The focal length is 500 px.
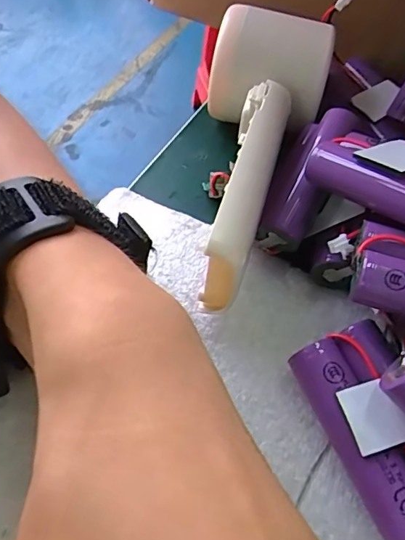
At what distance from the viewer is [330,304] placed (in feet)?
0.68

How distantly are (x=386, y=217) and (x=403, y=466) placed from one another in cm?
8.3

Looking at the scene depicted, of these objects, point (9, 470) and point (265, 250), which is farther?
point (265, 250)

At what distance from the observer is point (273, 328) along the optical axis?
198mm

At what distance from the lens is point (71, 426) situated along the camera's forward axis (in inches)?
4.38

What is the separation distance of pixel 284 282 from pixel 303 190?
3.9cm

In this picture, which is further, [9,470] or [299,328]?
[299,328]

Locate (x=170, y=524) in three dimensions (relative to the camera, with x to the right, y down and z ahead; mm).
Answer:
(-6, 49, 100)

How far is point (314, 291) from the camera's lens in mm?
210

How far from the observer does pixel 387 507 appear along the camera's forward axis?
15.1 centimetres

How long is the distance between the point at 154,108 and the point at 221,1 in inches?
44.77

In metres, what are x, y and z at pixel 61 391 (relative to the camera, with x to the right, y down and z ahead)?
(-0.032, 0.028, 0.117)

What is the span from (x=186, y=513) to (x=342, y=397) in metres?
0.08

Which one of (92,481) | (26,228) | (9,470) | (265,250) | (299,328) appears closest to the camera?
(92,481)

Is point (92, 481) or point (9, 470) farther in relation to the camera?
point (9, 470)

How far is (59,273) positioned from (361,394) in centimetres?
10.2

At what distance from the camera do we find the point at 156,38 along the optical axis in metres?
1.56

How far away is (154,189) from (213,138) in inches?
1.81

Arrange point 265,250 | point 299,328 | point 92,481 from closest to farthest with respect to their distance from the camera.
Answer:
1. point 92,481
2. point 299,328
3. point 265,250

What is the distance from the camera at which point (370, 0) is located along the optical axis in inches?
14.42

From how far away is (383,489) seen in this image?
153mm

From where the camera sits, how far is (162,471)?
10.6 centimetres

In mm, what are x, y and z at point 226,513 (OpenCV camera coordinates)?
(5, 49, 103)
